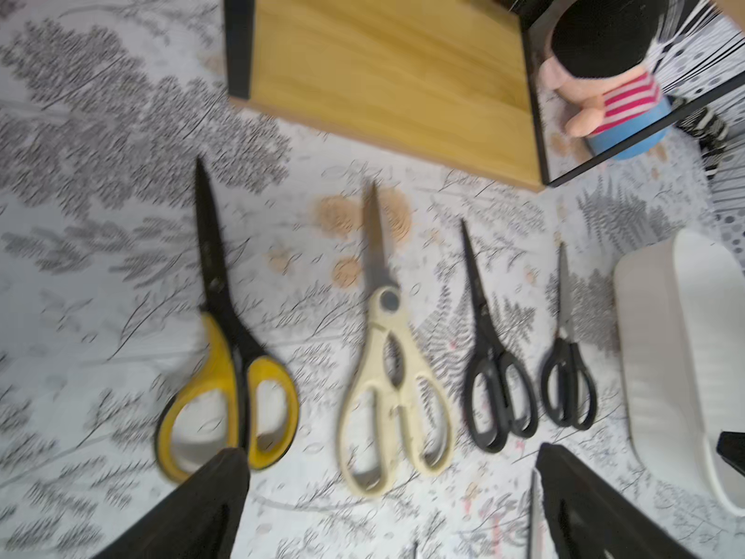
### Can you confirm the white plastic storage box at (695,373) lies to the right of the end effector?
Yes

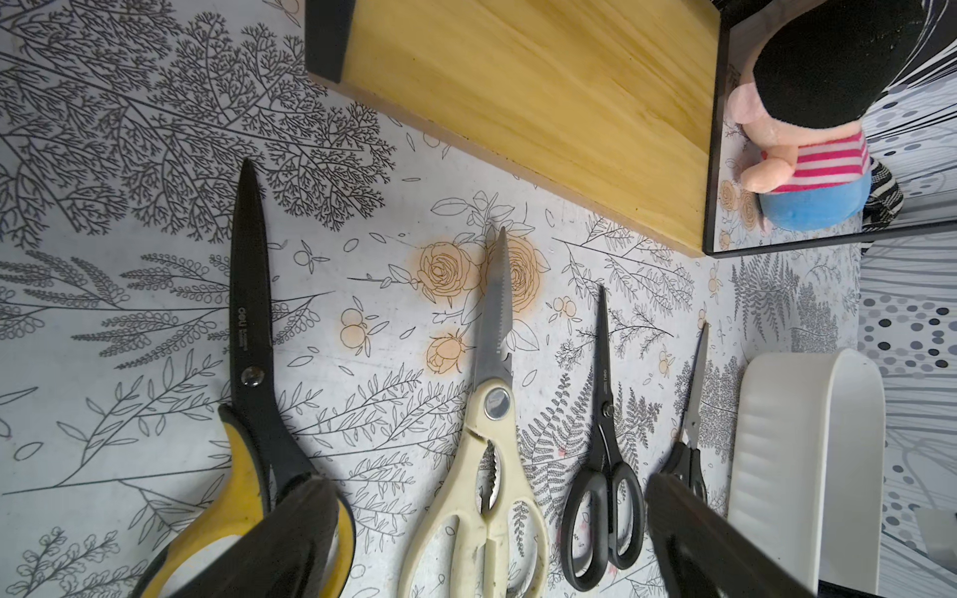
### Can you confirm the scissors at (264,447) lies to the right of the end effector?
No

